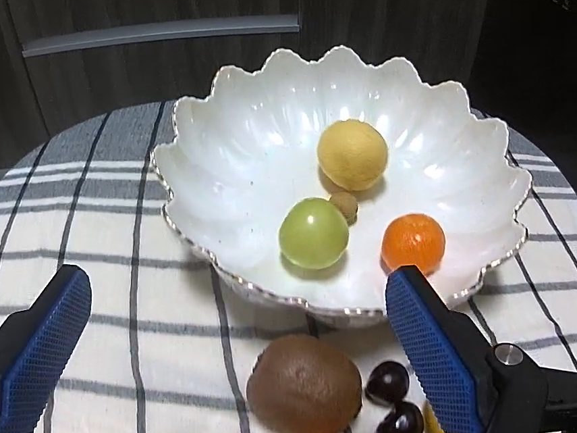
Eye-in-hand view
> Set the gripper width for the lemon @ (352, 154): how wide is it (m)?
0.059 metres
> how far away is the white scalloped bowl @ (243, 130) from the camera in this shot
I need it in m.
0.376 metres
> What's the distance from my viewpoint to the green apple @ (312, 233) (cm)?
25.7 centimetres
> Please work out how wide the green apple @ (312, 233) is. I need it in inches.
1.9 inches
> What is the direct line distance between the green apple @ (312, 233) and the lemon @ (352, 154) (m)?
0.082 metres
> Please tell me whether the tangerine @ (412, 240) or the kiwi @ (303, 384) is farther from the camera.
The tangerine
